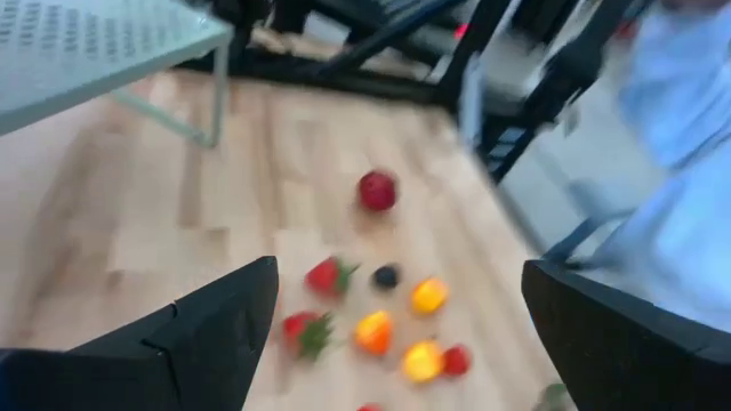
will need to grip the strawberry near column 305, row 325, how wide is it
Round it. 3 cm.
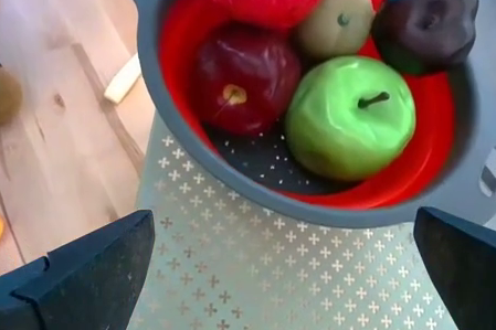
will need to grip the dark red apple near column 245, row 65, how wide is it
Round it. 6 cm.
